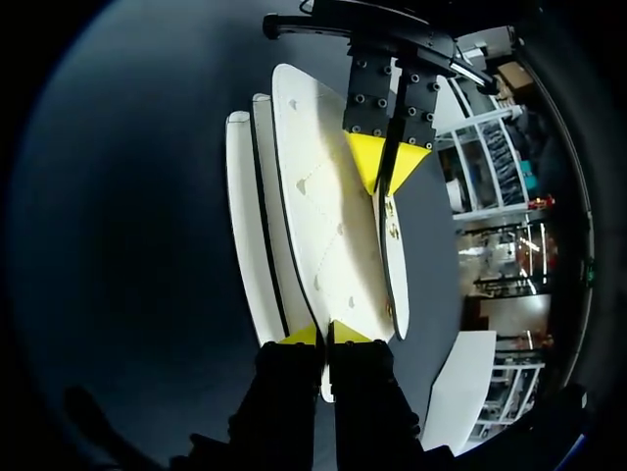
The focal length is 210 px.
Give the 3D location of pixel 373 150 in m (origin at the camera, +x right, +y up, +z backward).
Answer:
(0.028, 0.054, -0.109)

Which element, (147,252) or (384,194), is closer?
(147,252)

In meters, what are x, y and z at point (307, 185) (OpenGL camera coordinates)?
(-0.009, 0.030, -0.104)

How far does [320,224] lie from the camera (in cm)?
11.0

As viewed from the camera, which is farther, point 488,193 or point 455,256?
point 488,193

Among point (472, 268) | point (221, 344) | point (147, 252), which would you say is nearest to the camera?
point (147, 252)

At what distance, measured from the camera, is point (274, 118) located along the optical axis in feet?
0.294

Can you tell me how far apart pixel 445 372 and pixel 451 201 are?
82.64 inches

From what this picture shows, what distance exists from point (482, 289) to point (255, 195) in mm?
3710

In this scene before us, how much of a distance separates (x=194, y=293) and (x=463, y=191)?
266.3 centimetres

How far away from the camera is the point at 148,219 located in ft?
0.286

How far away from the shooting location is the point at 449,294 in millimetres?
469

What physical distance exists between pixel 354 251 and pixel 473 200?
99.74 inches

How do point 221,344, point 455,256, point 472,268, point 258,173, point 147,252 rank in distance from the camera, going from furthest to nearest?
point 472,268
point 455,256
point 258,173
point 221,344
point 147,252

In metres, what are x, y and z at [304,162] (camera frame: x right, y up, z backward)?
(-0.011, 0.043, -0.104)

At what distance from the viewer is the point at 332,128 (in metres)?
0.127

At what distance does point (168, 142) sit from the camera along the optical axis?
0.311 feet

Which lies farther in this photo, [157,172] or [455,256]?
[455,256]

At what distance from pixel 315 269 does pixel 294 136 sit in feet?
0.232

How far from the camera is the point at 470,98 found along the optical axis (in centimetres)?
186.0

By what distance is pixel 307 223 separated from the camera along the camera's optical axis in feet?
0.336

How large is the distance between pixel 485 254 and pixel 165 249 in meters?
3.525

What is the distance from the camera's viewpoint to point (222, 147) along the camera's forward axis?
0.124m
